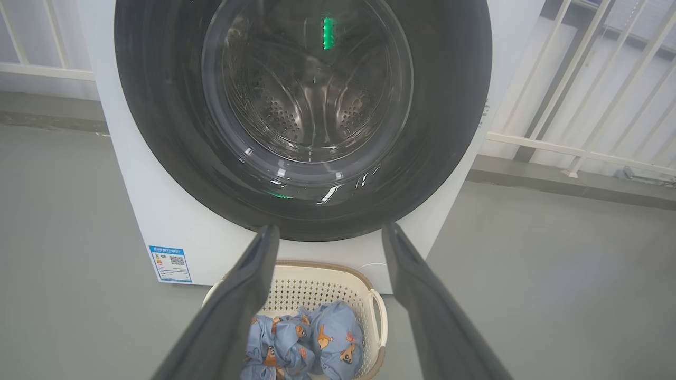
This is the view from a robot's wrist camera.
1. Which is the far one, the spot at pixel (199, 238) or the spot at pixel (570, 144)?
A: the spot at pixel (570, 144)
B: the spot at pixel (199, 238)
A
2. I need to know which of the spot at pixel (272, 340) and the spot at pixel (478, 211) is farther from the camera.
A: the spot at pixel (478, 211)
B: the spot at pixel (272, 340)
A
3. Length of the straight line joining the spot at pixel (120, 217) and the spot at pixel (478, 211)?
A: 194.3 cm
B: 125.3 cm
B
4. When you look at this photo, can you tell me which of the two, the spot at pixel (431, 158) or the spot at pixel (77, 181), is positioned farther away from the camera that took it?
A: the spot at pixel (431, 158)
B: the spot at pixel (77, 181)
B
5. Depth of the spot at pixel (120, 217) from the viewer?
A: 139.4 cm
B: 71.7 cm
B
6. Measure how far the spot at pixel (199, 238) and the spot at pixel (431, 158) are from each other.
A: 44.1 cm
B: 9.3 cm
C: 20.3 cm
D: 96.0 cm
A
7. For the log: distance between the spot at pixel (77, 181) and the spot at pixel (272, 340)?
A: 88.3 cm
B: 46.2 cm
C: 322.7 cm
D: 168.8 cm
A
